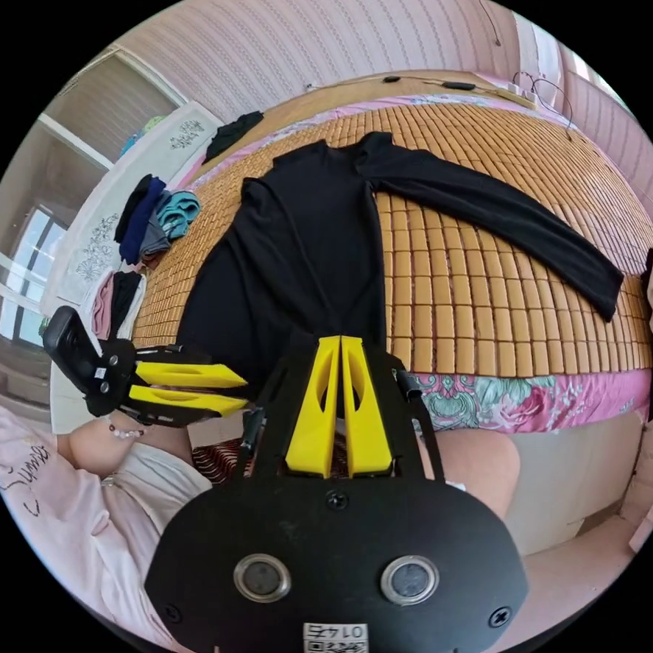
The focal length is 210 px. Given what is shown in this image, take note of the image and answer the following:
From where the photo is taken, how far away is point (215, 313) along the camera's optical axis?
33.6cm

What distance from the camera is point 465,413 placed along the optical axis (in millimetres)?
170

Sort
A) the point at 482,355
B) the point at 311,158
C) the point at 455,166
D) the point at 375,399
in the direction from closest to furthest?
the point at 375,399 < the point at 482,355 < the point at 455,166 < the point at 311,158

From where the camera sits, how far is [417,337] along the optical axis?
0.663 ft

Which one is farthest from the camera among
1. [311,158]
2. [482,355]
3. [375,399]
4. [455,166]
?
[311,158]

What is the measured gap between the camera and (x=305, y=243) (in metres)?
0.30

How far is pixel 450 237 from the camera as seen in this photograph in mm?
215

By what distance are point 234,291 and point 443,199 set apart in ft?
1.14

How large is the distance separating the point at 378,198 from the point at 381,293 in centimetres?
16.4

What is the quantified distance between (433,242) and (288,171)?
395 millimetres

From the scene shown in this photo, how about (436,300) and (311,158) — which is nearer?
(436,300)

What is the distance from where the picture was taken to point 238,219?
1.302 feet

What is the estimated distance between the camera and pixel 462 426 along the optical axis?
0.17 meters

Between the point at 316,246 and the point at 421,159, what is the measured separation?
251 mm

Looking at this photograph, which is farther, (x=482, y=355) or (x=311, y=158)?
(x=311, y=158)

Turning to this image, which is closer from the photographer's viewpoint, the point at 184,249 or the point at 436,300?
the point at 436,300

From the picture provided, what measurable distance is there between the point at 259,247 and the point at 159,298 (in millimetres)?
410

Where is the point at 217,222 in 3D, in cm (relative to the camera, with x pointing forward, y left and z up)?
(47.3, 29.2, 27.7)

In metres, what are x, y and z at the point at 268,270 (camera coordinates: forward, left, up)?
(0.305, 0.089, 0.086)

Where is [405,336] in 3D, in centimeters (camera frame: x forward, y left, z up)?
(20.7, -8.3, -1.0)

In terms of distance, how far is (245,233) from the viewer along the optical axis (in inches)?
14.49

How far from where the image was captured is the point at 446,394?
179 millimetres

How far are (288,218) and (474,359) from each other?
34.6 cm
